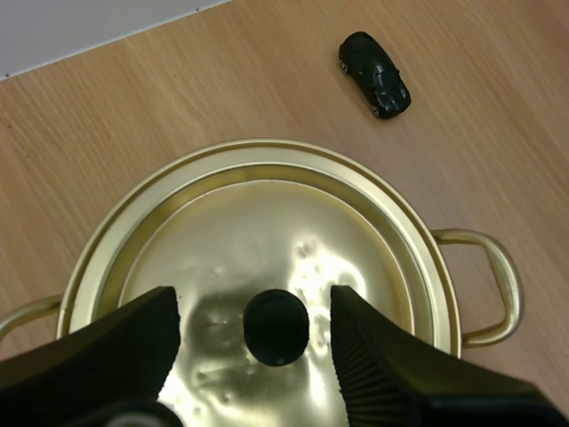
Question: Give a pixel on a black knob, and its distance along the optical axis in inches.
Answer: (x=276, y=325), 5.4 inches

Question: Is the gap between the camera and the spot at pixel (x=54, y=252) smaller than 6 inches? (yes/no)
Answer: no

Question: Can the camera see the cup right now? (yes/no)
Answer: no

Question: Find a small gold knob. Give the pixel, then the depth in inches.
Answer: There isn't a small gold knob in this view.

